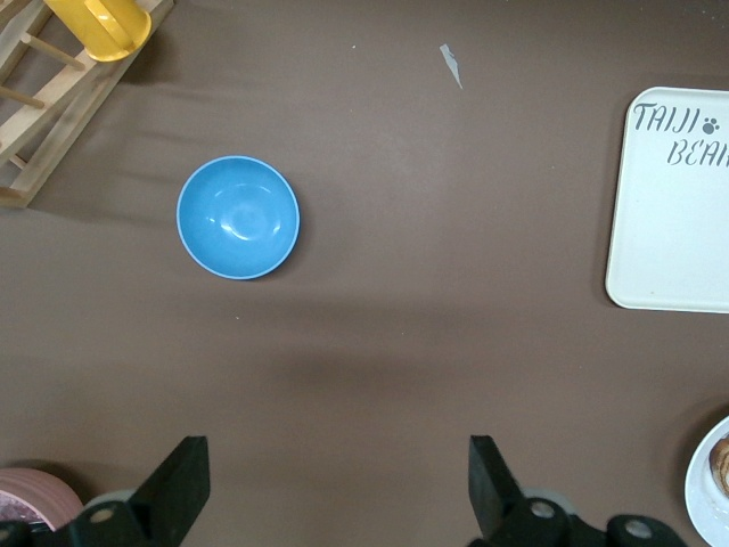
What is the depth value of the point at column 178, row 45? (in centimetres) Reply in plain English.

In this image, the depth of the point at column 178, row 45 is roughly 50.6 cm.

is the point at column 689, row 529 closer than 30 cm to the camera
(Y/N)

N

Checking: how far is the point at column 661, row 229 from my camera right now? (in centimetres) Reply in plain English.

The range from the camera to the point at column 661, row 229 is 54.2 cm.

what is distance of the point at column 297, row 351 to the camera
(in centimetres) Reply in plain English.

The point at column 297, row 351 is at a depth of 55.6 cm.

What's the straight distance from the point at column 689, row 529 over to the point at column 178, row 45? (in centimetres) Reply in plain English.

Going straight from the point at column 689, row 529 to the point at column 178, row 45 covers 90.2 cm.

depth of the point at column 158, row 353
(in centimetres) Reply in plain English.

The camera depth at the point at column 158, row 353 is 55.4 cm.

